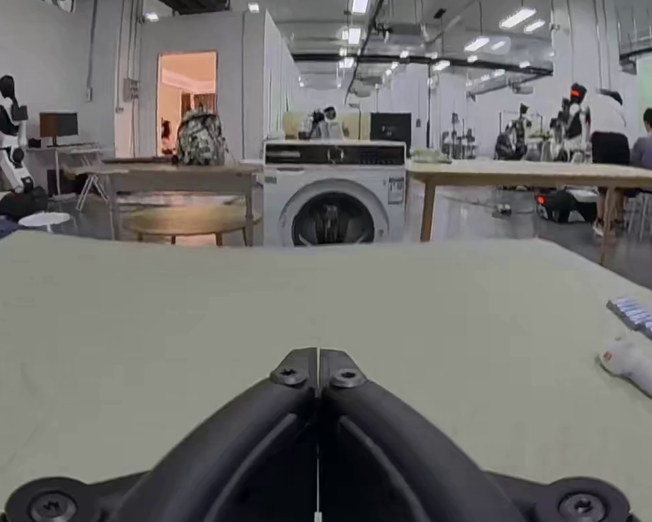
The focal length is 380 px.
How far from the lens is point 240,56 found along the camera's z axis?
5777 millimetres

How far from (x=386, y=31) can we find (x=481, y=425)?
8719 mm

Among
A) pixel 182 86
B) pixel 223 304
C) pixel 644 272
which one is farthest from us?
pixel 182 86

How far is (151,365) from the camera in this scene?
1.646ft

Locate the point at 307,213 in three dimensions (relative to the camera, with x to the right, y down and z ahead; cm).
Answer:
(-7.8, -20.1, 161.0)

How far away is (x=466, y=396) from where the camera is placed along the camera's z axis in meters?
0.454

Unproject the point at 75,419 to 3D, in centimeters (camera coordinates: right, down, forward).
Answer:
(-28.7, 20.2, 37.2)

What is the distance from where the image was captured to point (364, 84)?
788.2 centimetres

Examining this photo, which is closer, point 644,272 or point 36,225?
point 36,225

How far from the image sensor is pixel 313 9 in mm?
7613

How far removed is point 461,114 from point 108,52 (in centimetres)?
708.4

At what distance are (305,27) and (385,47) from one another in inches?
79.00

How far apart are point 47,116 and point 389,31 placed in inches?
274.95

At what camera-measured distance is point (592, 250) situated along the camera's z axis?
287.1cm

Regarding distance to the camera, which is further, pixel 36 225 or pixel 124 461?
pixel 36 225

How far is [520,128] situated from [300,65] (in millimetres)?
5017

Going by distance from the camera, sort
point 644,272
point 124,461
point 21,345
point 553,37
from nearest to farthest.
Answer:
point 124,461 → point 21,345 → point 644,272 → point 553,37

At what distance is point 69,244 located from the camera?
99.2 centimetres

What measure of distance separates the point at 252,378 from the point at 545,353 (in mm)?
429

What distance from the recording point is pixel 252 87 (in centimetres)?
596.8

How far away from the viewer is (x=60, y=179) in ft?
15.243

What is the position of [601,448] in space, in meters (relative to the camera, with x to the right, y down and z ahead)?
(0.297, 0.222, 0.325)

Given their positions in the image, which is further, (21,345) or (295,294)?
(295,294)
